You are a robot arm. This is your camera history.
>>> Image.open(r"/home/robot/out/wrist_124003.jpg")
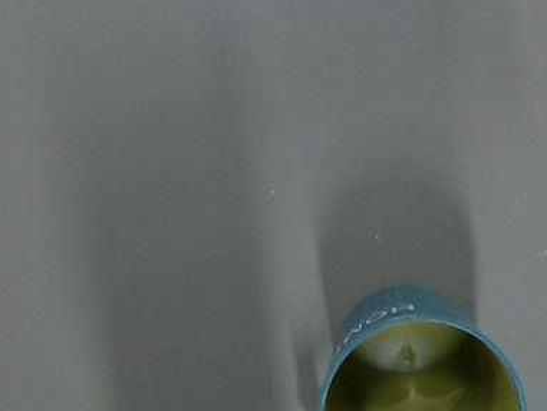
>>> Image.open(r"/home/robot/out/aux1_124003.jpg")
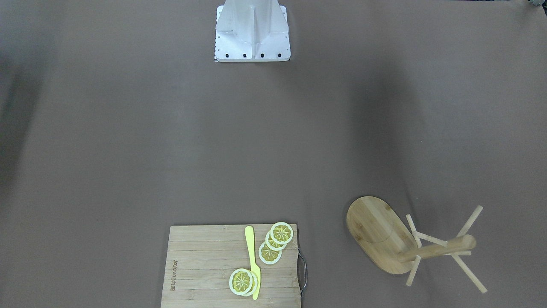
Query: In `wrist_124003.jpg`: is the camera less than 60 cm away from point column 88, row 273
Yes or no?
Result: Yes
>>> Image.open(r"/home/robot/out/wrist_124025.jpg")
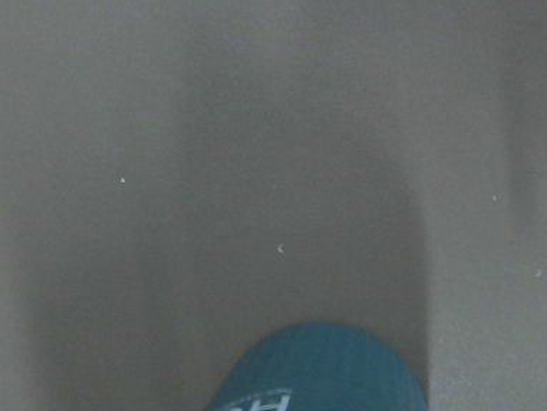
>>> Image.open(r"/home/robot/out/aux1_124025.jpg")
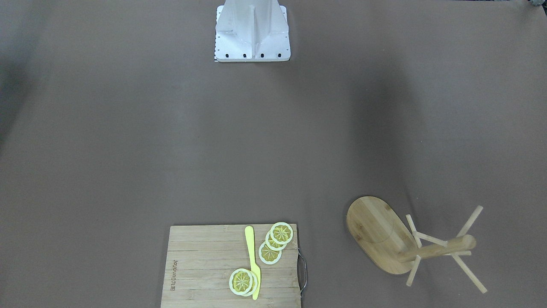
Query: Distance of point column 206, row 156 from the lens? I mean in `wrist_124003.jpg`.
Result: 36.9 cm from the camera.
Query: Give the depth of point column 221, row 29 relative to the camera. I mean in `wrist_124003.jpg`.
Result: I'd say 36.4 cm.
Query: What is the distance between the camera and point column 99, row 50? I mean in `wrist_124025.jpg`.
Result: It's 24.2 cm away.
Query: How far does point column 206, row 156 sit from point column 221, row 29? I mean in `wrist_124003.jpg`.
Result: It comes to 7.0 cm.
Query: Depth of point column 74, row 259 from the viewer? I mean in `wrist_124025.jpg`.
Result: Roughly 25.5 cm from the viewpoint.
